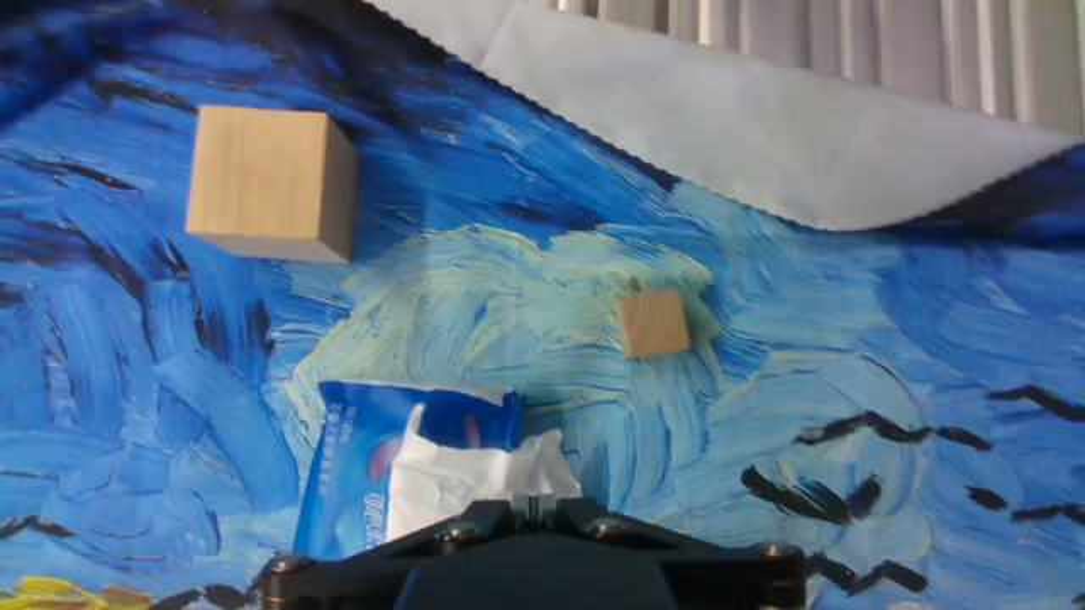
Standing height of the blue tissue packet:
5.0 centimeters
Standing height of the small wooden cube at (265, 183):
5.4 centimeters
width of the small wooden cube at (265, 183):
7.4 centimeters
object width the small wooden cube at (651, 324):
3.2 centimeters
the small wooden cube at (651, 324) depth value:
36.6 centimeters
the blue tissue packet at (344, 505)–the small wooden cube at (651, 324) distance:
16.1 centimeters
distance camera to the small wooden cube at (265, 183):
34.3 centimeters
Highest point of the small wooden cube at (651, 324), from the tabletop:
2.8 centimeters
